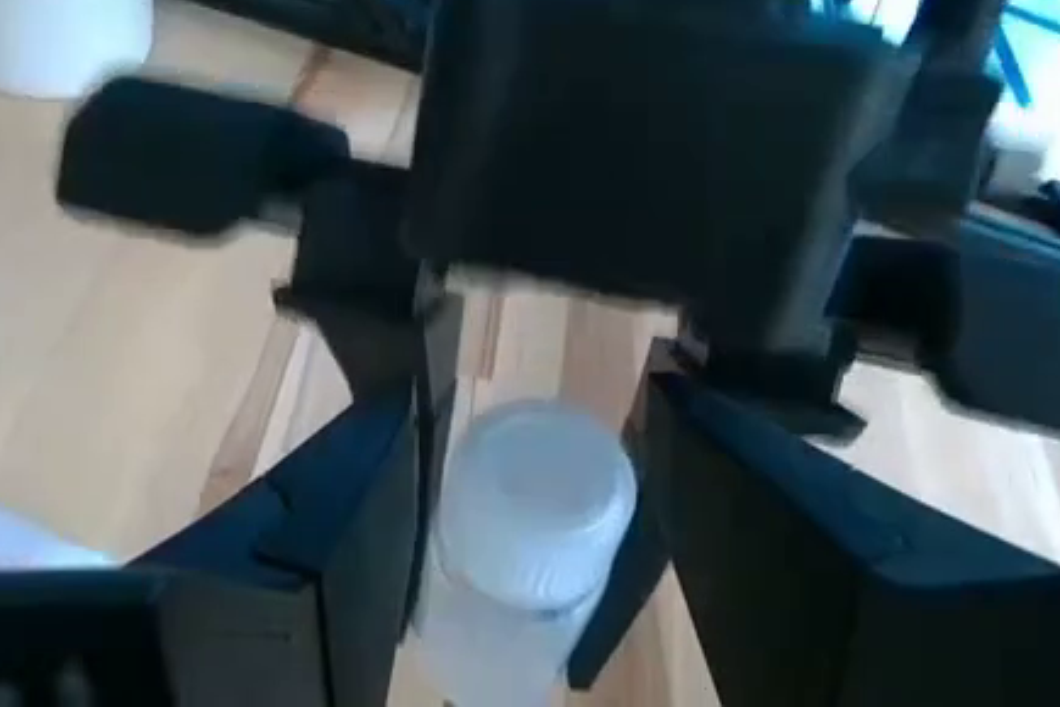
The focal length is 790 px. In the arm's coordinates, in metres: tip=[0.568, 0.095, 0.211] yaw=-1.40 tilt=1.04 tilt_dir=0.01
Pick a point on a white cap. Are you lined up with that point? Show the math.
White cap: pixel (459, 537)
Going straight down, the gripper lands at: (546, 405)
Offset right in the image ≈ -0.004 m
Offset up in the image ≈ -0.007 m
Image right, in the arm's axes = (cos(yaw), sin(yaw)) = (cos(-1.40), sin(-1.40)) = (0.170, -0.985)
Image up, in the arm's axes = (-sin(yaw), cos(yaw)) = (0.985, 0.170)
Move = offset right × image right + offset up × image up = -0.004 × (0.170, -0.985) + (-0.007) × (0.985, 0.170) = (-0.008, 0.003) m
New position = tip + move = (0.568, 0.095) + (-0.008, 0.003) = (0.560, 0.098) m
Length of the move = √((-0.008)² + 0.003²) = 0.009 m
Lined up (within 0.02 m)? 0.009 < 0.02, so yes
